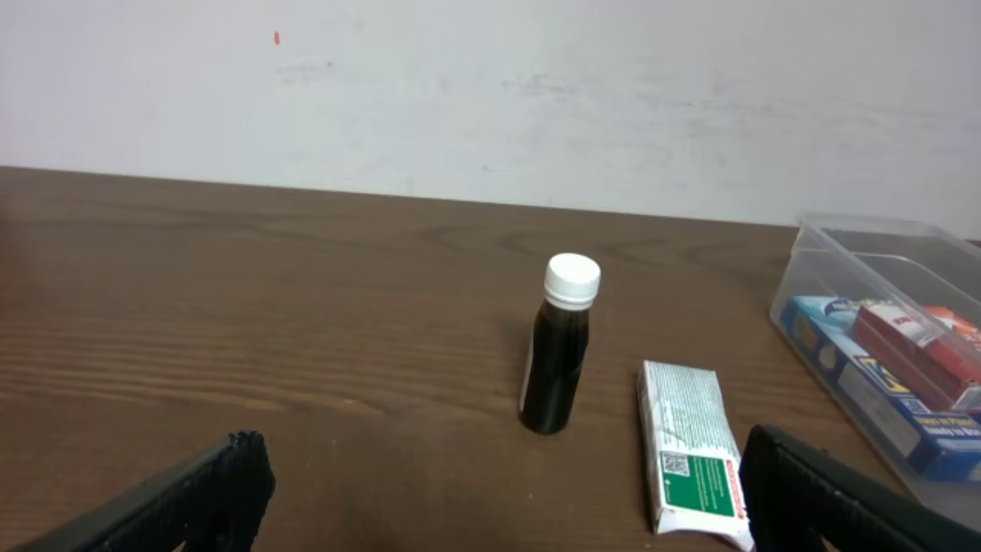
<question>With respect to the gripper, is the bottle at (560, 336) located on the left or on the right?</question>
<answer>My answer: right.</answer>
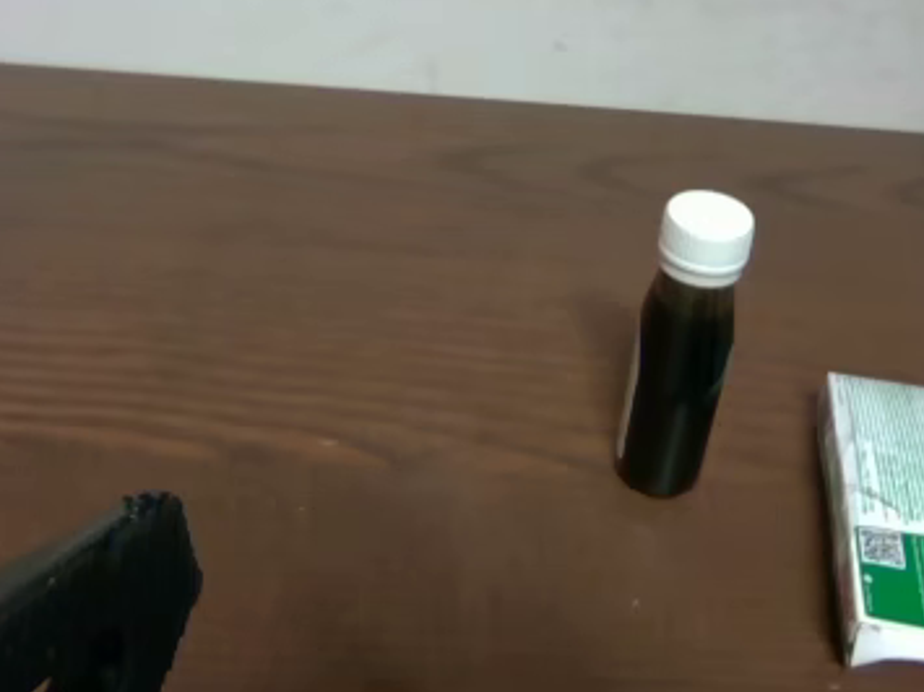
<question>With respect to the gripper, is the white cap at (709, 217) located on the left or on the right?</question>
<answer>My answer: right.</answer>
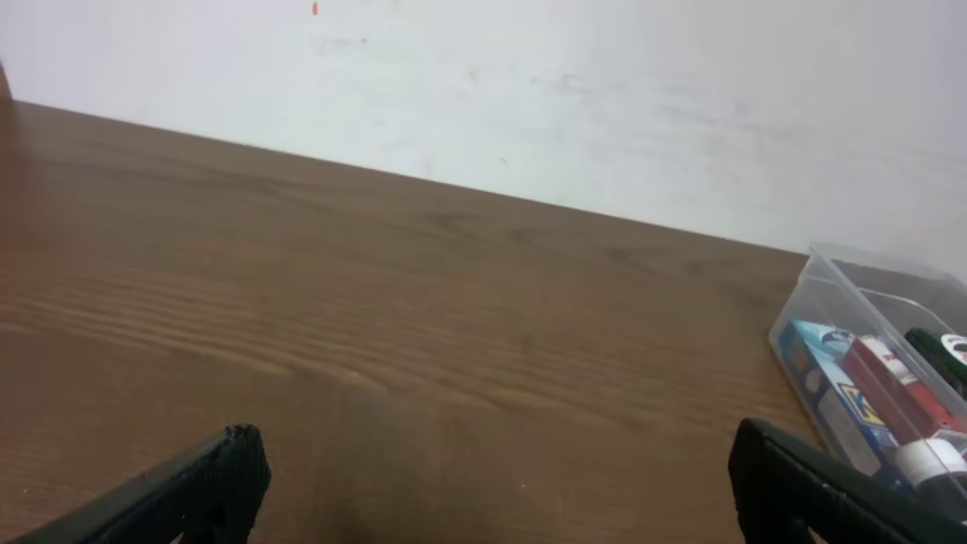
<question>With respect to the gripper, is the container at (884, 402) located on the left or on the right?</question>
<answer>My answer: right.</answer>
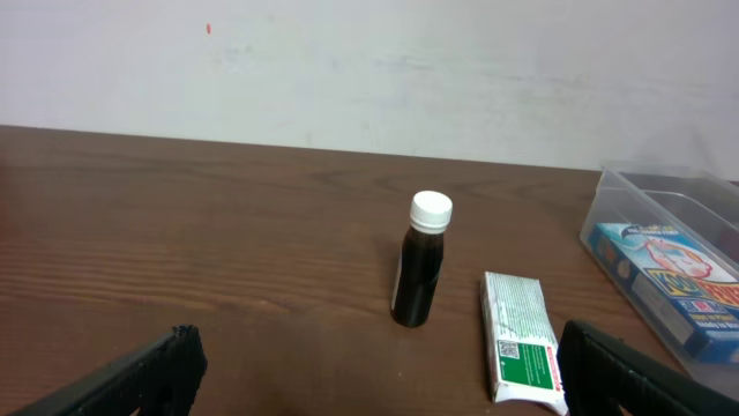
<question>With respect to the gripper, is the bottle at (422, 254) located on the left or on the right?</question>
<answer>My answer: right.</answer>
